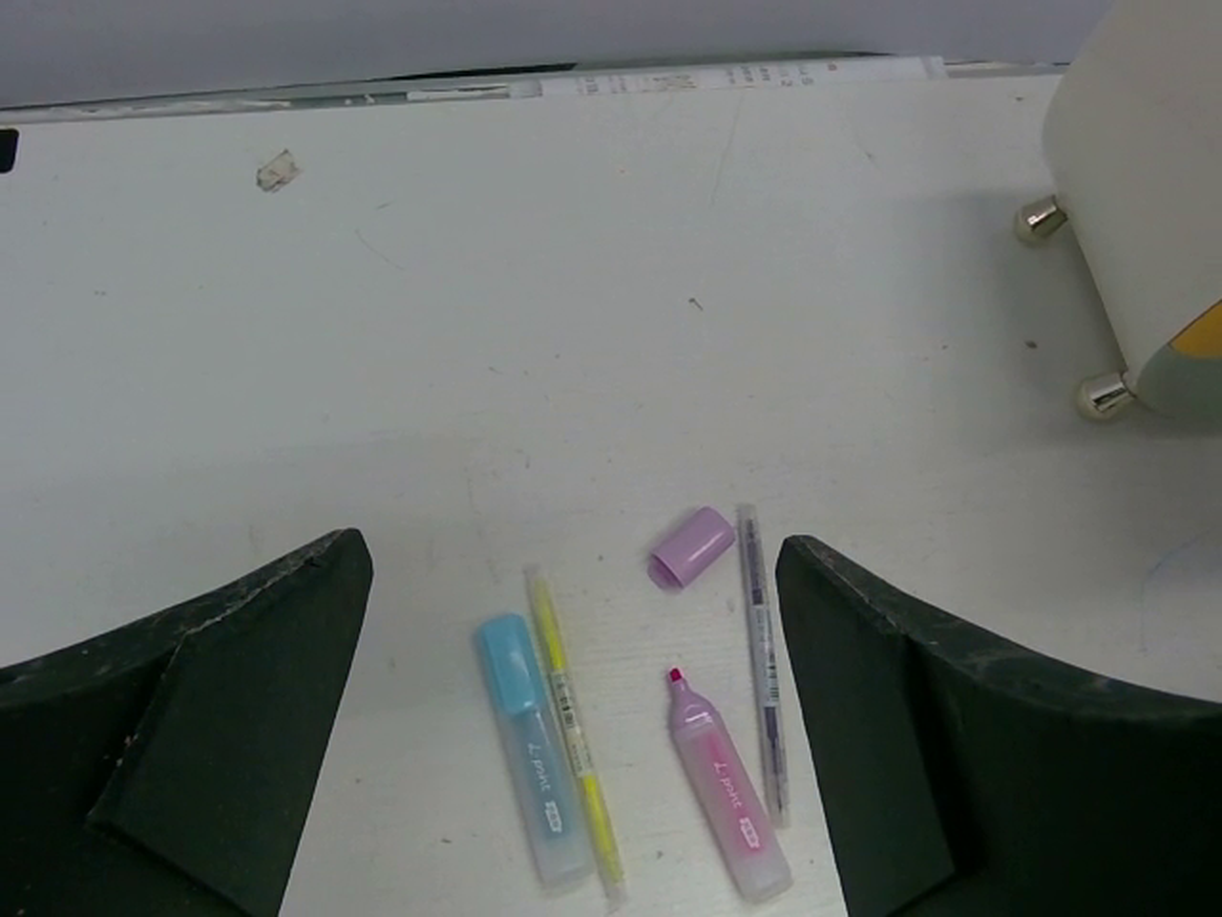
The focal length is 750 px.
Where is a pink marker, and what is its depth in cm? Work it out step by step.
Pixel: (715, 768)
Edge pixels: (698, 794), (745, 773)
Span in the image = √((745 − 698)² + (794 − 773)²) = 51 px
Actual span ≈ 2.3 cm
Distance = focal length × actual span ÷ span in the image = 750 × 2.3 ÷ 51 = 33.8 cm
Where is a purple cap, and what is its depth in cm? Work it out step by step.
Pixel: (701, 539)
Edge pixels: (655, 581), (724, 518)
Span in the image = √((724 − 655)² + (581 − 518)²) = 93 px
Actual span ≈ 4.7 cm
Distance = focal length × actual span ÷ span in the image = 750 × 4.7 ÷ 93 = 37.9 cm
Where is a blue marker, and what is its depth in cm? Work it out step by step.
Pixel: (506, 650)
Edge pixels: (506, 757), (560, 743)
Span in the image = √((560 − 506)² + (757 − 743)²) = 56 px
Actual span ≈ 2.5 cm
Distance = focal length × actual span ÷ span in the image = 750 × 2.5 ÷ 56 = 33.5 cm
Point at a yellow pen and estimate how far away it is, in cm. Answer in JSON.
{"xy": [541, 597], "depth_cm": 37.0}
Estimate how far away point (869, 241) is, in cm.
47.0
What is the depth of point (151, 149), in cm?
45.7
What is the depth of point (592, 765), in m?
0.34
